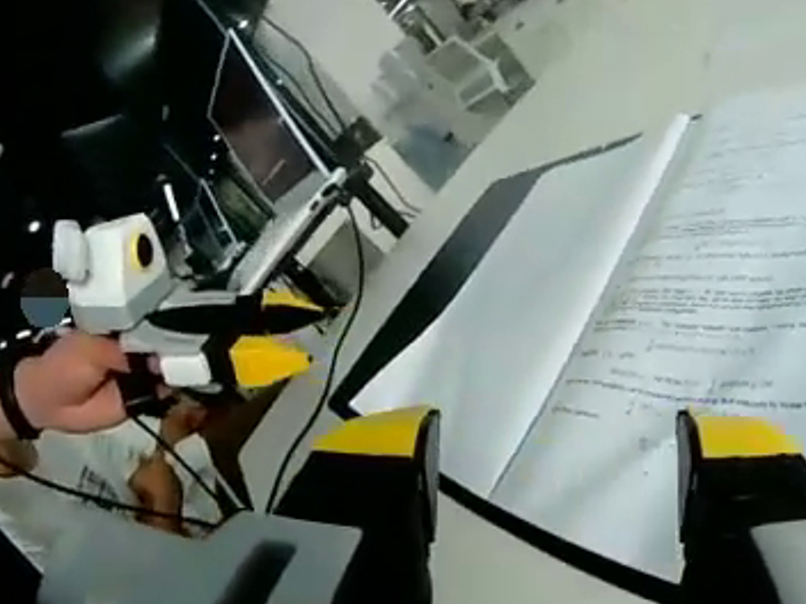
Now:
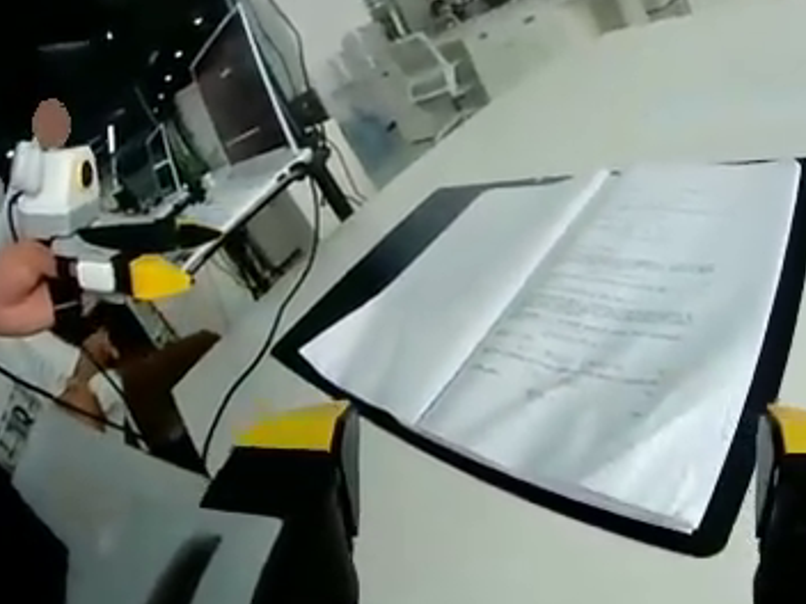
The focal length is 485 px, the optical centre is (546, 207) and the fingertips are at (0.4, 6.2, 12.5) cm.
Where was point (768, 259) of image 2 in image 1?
out of view
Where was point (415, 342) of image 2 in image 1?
[484, 374]
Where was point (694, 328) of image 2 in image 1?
out of view
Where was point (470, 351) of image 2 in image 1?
[551, 384]
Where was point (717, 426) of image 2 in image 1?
out of view
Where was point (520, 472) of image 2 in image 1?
[641, 561]
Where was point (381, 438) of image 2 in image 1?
[454, 510]
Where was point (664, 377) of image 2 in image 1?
out of view
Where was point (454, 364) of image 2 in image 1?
[533, 405]
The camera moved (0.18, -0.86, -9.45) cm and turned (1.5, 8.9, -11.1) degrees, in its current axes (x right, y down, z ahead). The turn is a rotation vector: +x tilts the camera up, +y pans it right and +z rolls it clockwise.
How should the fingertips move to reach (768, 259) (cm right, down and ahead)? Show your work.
Same point in image 1: out of view, so can't triangulate
Depth by eye ≈ 28.5 cm
Right of the camera ≈ 14.1 cm
Down from the camera ≈ 3.3 cm
From the fingertips = (right, down, depth) − fingertips = (14.1, 3.3, 28.5) − (0.4, 6.2, 12.5) = (13.7, -2.9, 16.0) cm
Between the fingers? no
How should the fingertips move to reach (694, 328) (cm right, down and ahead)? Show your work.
Same point in image 1: out of view, so can't triangulate
Depth by eye ≈ 26.1 cm
Right of the camera ≈ 8.4 cm
Down from the camera ≈ 6.9 cm
From the fingertips = (right, down, depth) − fingertips = (8.4, 6.9, 26.1) − (0.4, 6.2, 12.5) = (8.0, 0.7, 13.6) cm
Between the fingers? no
